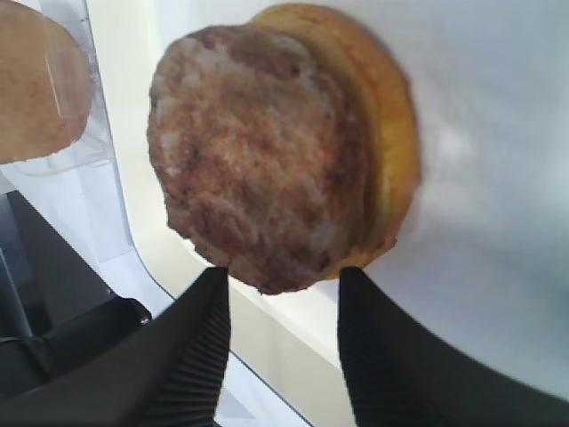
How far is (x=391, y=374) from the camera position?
0.228ft

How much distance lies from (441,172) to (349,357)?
58mm

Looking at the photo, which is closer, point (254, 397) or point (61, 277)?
point (254, 397)

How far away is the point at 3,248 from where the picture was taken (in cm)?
78.3

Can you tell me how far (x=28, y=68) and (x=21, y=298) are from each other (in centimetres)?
73.2

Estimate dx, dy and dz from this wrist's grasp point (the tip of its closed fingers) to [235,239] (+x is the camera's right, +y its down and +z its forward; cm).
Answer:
(-1.7, -1.2, 2.5)

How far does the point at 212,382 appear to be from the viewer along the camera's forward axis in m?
0.10

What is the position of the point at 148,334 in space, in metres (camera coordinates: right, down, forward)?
(-0.026, 0.025, 0.082)

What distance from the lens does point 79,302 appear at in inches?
24.76

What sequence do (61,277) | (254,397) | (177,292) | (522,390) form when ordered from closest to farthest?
(522,390), (177,292), (254,397), (61,277)

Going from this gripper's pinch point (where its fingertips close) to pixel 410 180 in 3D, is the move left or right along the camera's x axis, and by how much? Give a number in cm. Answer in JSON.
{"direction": "right", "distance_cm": 3.6}

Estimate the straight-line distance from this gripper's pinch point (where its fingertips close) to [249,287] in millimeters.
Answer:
113

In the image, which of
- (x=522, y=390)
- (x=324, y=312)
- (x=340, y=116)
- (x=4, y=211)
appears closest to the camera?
(x=522, y=390)

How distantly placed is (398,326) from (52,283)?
0.78 meters

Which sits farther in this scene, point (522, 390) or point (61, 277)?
point (61, 277)

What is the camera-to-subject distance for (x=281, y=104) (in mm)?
111

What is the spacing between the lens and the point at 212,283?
10.4 cm

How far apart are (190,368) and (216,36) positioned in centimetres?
8.8

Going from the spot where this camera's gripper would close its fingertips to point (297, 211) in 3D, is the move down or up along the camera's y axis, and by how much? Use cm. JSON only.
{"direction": "up", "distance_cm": 2.2}

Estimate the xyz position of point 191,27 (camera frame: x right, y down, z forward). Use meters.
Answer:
(-0.040, -0.073, 0.185)

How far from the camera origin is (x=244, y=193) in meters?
0.14

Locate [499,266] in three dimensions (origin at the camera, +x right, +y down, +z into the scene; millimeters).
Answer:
(60, 19, 123)

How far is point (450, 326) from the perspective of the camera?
0.14 meters

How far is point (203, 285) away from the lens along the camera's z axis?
10.3 cm

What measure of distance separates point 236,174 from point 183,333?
2.45 inches

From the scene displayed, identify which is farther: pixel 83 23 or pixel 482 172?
pixel 83 23

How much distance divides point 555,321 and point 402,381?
0.08m
